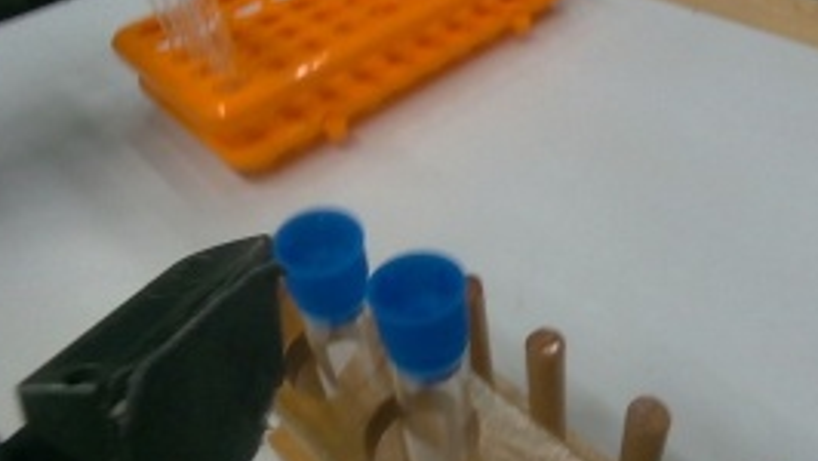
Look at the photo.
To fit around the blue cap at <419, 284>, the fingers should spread 0.6 inches.
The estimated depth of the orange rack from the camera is 13.7 inches.
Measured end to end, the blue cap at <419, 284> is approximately 0.8 inches.
